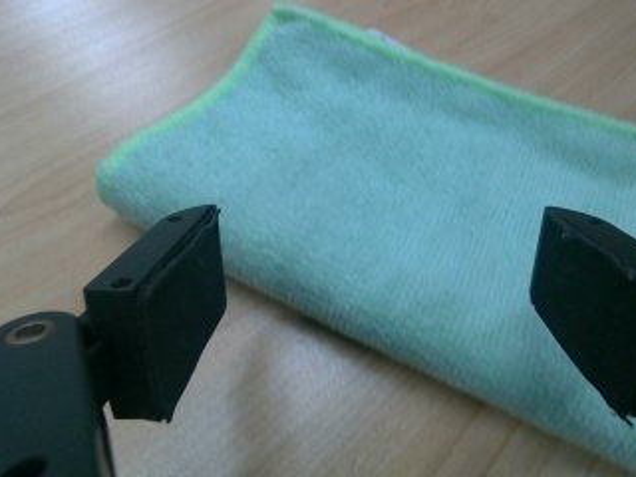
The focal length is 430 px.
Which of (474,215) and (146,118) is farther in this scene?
(146,118)

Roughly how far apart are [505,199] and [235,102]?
11.0 centimetres

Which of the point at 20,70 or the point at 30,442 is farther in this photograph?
the point at 20,70

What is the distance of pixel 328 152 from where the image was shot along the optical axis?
0.161 m

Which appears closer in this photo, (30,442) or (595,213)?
(30,442)

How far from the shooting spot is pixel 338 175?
0.508 feet

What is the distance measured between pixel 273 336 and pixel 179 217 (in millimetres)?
53

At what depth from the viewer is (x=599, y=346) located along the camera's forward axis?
7.7cm

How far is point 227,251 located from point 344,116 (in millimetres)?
73

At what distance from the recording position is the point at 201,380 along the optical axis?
0.127m

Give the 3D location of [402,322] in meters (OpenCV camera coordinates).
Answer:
(0.025, 0.024, 0.124)

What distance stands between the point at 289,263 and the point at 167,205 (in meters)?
0.042

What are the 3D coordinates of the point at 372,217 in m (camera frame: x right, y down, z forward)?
(0.019, -0.007, 0.145)

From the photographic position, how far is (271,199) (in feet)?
0.487

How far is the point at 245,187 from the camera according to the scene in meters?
0.151

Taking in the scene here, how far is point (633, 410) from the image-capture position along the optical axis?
70 millimetres

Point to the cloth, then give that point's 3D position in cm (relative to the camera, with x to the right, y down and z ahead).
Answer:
(448,199), at (4.6, -1.4, 14.8)

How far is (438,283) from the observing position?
0.130 m
